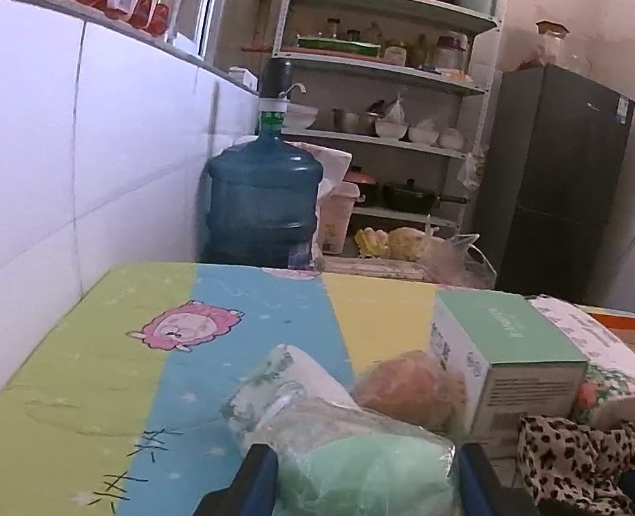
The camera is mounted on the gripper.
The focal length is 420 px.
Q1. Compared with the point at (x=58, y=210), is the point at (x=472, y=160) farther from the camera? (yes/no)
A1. Yes

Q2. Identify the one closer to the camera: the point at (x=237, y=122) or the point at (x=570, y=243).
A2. the point at (x=237, y=122)

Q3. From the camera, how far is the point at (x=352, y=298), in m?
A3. Close to 0.395 m.

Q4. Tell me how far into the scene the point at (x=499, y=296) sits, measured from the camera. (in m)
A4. That's 0.256 m.

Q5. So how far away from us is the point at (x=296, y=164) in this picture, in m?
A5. Around 0.930 m.

